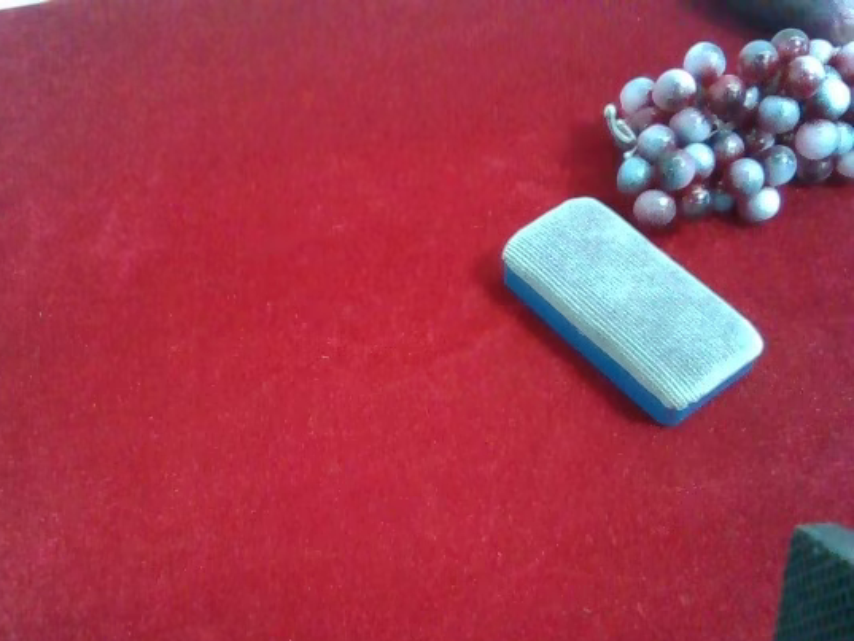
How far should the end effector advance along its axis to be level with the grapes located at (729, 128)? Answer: About 36.6 centimeters along the axis.
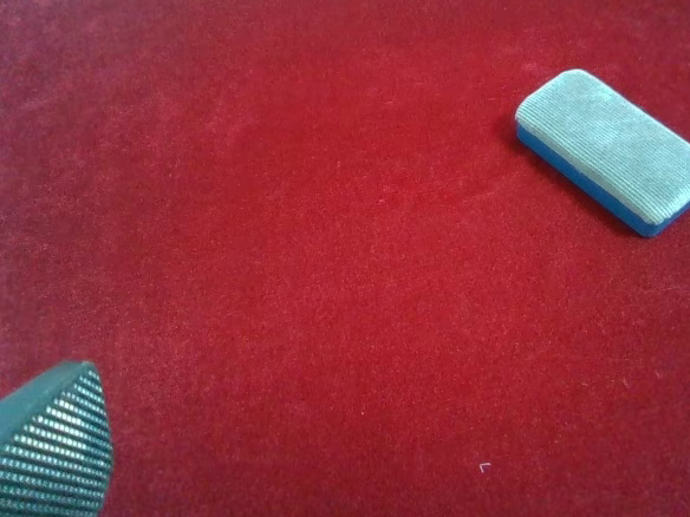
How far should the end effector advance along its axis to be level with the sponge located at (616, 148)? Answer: About 29.4 centimeters along the axis.
